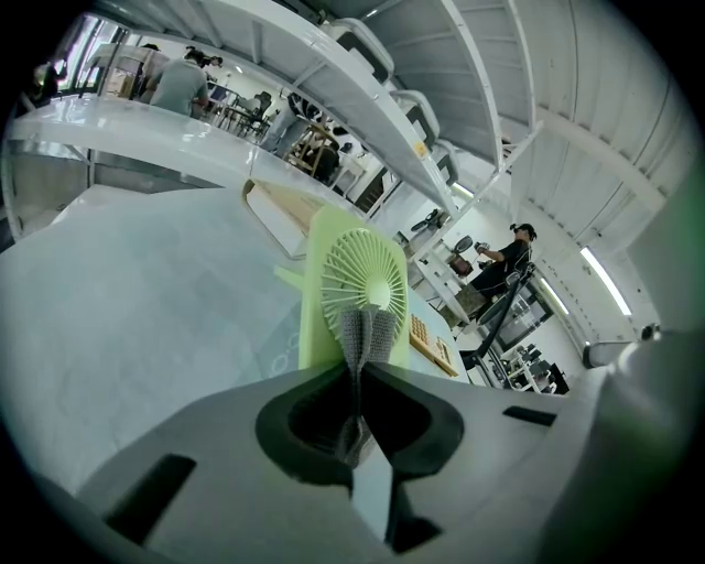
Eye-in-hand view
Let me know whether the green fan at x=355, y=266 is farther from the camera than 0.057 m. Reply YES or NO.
YES

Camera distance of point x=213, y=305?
0.114 m

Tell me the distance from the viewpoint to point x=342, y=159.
2.928 m

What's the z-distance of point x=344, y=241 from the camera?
0.130 m

